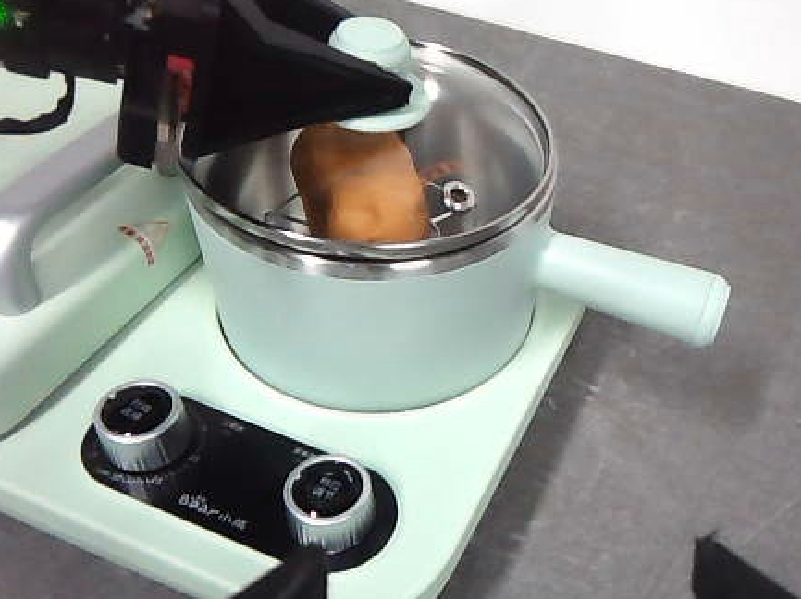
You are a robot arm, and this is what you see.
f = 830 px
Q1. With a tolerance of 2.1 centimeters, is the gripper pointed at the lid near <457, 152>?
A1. No

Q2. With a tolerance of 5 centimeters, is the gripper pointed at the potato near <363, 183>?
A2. No

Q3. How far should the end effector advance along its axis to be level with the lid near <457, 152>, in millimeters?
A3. Looks like 301 millimeters.

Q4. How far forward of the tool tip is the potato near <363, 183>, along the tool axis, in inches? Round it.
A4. 10 inches or so.

